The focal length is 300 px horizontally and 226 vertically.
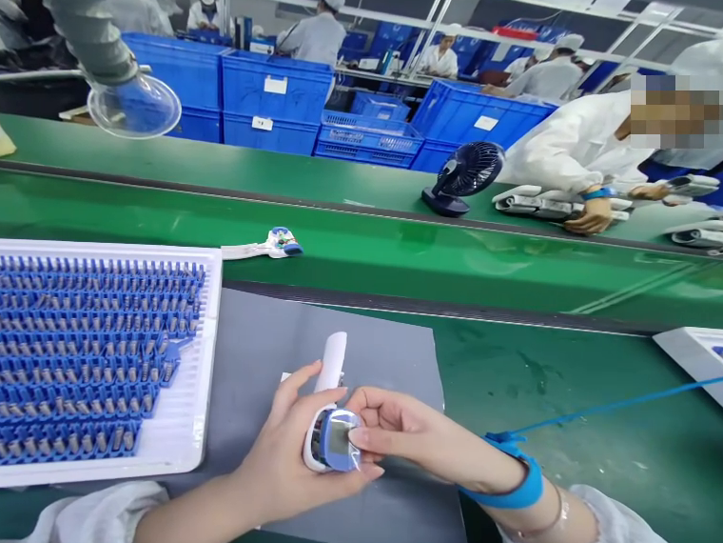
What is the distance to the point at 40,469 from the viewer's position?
6.49 inches

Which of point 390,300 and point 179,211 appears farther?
point 179,211

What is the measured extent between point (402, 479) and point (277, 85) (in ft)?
6.430

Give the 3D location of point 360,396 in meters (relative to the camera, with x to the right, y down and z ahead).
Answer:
(-0.003, 0.140, 0.251)

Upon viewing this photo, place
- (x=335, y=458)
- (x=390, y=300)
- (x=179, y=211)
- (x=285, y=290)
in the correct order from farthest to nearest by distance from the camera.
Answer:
(x=179, y=211) → (x=390, y=300) → (x=285, y=290) → (x=335, y=458)

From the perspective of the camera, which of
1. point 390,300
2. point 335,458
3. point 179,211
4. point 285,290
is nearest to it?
point 335,458

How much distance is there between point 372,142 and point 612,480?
6.563 ft

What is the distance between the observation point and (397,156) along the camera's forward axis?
199.0 cm

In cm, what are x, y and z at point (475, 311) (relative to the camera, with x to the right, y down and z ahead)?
(17.4, 8.8, 54.1)

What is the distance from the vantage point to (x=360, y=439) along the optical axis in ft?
0.693

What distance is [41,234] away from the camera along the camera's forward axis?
2.152 ft

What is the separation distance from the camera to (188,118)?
5.033ft

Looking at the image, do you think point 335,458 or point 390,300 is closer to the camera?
point 335,458

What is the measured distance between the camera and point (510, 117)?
6.107 feet

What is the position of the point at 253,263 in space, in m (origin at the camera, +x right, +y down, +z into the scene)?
(-0.188, -0.018, 0.484)

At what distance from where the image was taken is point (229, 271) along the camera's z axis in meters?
0.455

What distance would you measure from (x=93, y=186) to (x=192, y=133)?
4.146 ft

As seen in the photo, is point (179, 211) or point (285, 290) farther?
point (179, 211)

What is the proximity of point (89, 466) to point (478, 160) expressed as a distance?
88.0cm

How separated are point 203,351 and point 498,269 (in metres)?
1.404

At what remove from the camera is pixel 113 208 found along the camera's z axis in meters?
0.682

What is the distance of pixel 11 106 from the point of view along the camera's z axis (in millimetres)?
1226

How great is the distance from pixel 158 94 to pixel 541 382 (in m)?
0.936
